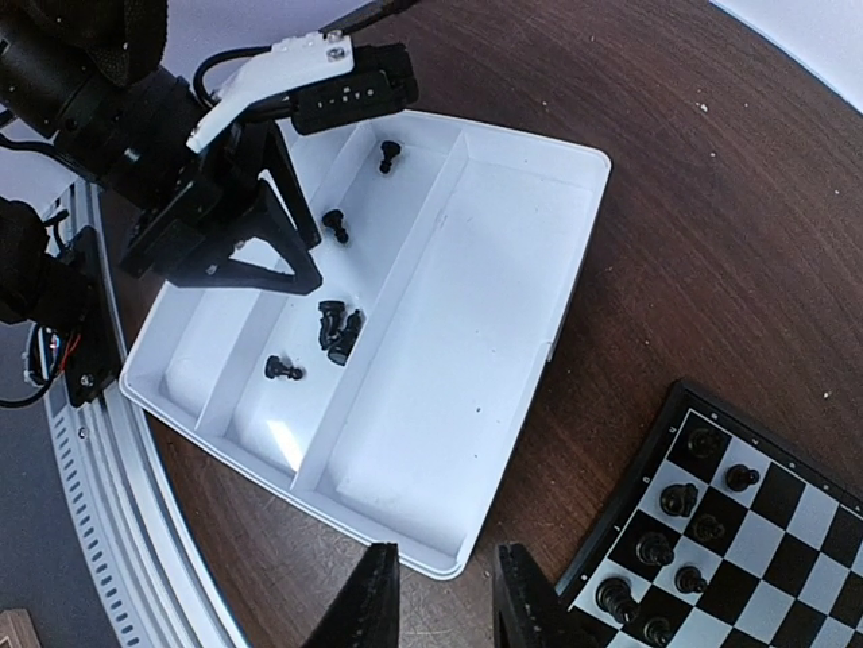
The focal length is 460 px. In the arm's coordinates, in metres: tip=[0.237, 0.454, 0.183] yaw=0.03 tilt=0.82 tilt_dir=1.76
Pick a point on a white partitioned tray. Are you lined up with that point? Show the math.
White partitioned tray: pixel (387, 444)
Going straight down, the gripper lands at: (495, 526)
Error right in the image ≈ -0.063 m
Error up in the image ≈ 0.050 m
Image right, in the arm's axes = (cos(yaw), sin(yaw)) = (cos(0.03), sin(0.03)) = (1.000, 0.030)
Image up, in the arm's axes = (-sin(yaw), cos(yaw)) = (-0.030, 1.000)
Move = error right · image right + error up · image up = -0.063 · (1.000, 0.030) + 0.050 · (-0.030, 1.000) = (-0.065, 0.048) m
Target = tip + move = (0.237, 0.454) + (-0.065, 0.048) = (0.172, 0.502) m
Length of the move = √((-0.065)² + 0.048²) = 0.081 m
Lined up (within 0.02 m)? 0.081 ≥ 0.02, so no
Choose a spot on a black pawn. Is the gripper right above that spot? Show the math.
Black pawn: pixel (615, 600)
Going straight down, the gripper lands at: (495, 526)
Error right in the image ≈ 0.065 m
Error up in the image ≈ -0.046 m
Image right, in the arm's axes = (cos(yaw), sin(yaw)) = (cos(0.03), sin(0.03)) = (1.000, 0.030)
Image up, in the arm's axes = (-sin(yaw), cos(yaw)) = (-0.030, 1.000)
Move = error right · image right + error up · image up = 0.065 · (1.000, 0.030) + (-0.046) · (-0.030, 1.000) = (0.066, -0.044) m
Target = tip + move = (0.237, 0.454) + (0.066, -0.044) = (0.303, 0.410) m
Length of the move = √(0.066² + (-0.044)²) = 0.079 m
Lined up (within 0.02 m)? 0.079 ≥ 0.02, so no
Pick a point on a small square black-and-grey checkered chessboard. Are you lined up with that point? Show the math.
Small square black-and-grey checkered chessboard: pixel (784, 570)
Going straight down, the gripper lands at: (495, 526)
Error right in the image ≈ 0.173 m
Error up in the image ≈ -0.051 m
Image right, in the arm's axes = (cos(yaw), sin(yaw)) = (cos(0.03), sin(0.03)) = (1.000, 0.030)
Image up, in the arm's axes = (-sin(yaw), cos(yaw)) = (-0.030, 1.000)
Move = error right · image right + error up · image up = 0.173 · (1.000, 0.030) + (-0.051) · (-0.030, 1.000) = (0.175, -0.046) m
Target = tip + move = (0.237, 0.454) + (0.175, -0.046) = (0.412, 0.408) m
Length of the move = √(0.175² + (-0.046)²) = 0.181 m
Lined up (within 0.02 m)? 0.181 ≥ 0.02, so no
